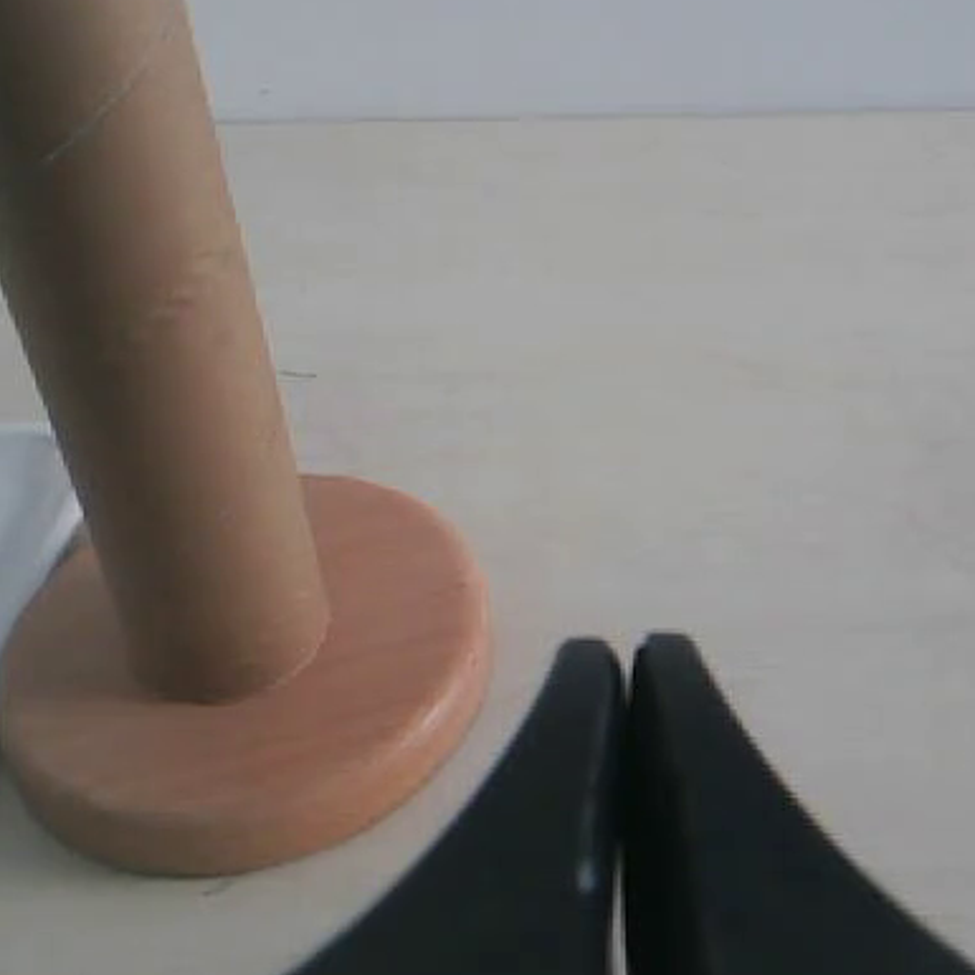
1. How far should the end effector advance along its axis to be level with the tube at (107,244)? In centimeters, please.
That'd be 13.1 centimeters.
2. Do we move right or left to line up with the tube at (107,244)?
That's left.
